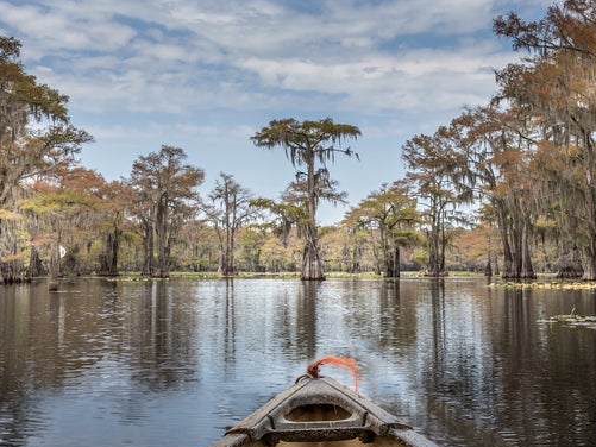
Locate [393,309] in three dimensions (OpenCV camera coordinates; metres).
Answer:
(3.48, 3.15, 21.66)

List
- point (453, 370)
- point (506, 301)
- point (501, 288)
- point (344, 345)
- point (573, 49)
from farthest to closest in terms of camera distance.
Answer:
point (501, 288), point (573, 49), point (506, 301), point (344, 345), point (453, 370)

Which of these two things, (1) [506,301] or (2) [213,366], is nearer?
(2) [213,366]

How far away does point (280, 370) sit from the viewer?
9.86 m

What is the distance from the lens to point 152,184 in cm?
6021

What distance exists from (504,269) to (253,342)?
42.0 m

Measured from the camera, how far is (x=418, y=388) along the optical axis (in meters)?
8.42

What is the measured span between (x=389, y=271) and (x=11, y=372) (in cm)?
5958

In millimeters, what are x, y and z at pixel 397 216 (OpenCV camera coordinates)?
(10372, -674, 61584)

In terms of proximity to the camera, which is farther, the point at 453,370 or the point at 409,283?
the point at 409,283

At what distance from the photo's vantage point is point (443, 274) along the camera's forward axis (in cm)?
6979

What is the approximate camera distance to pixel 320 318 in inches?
731

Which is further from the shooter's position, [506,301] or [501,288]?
[501,288]

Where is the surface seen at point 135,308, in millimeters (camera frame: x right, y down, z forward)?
(-5976, 3121, 21768)

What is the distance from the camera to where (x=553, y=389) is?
8.17 metres

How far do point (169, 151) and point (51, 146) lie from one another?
64.1 feet

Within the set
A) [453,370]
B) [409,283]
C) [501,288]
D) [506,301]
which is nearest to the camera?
[453,370]

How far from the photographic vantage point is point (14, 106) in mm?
37370

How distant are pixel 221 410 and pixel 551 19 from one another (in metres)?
31.3

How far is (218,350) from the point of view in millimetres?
12179

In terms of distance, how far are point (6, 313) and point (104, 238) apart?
1892 inches

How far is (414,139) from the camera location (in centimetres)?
5740

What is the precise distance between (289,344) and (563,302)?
14.5 metres
